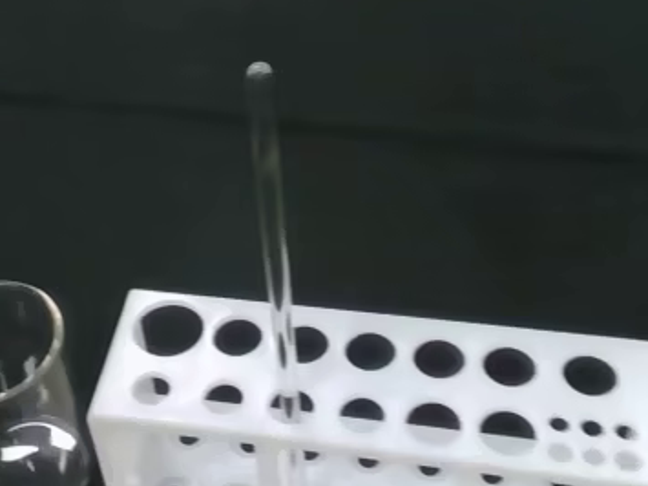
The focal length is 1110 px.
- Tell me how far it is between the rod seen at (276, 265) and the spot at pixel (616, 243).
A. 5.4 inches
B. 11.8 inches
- B
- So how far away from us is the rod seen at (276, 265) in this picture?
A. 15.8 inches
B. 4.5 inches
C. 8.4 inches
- A
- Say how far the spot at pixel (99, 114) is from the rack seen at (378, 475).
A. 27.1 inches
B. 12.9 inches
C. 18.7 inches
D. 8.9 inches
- B
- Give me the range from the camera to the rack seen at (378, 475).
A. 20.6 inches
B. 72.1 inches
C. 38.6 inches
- A
